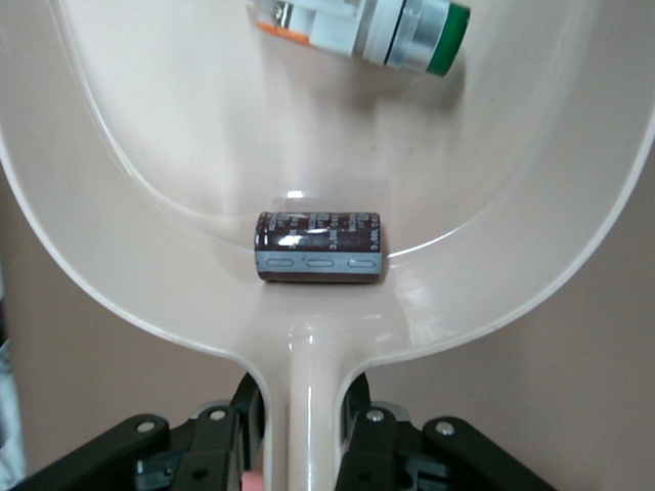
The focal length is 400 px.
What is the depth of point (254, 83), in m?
0.182
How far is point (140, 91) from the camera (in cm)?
17.5
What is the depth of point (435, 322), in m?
0.158
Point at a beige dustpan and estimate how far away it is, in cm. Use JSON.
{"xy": [184, 153], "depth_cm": 18.7}
